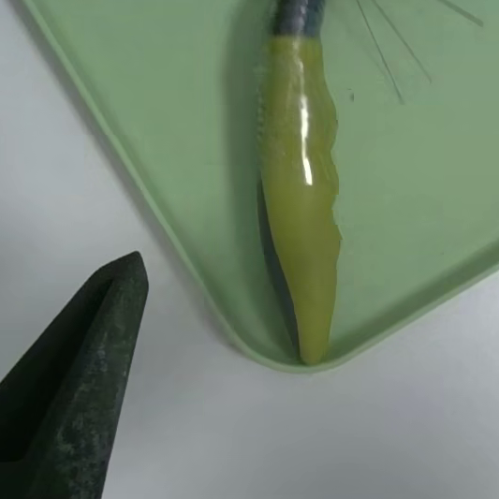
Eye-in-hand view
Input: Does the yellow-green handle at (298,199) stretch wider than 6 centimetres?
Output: no
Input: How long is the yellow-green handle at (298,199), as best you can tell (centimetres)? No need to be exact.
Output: 11 centimetres, roughly.
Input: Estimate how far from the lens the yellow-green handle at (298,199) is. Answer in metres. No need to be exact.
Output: 0.21 metres.
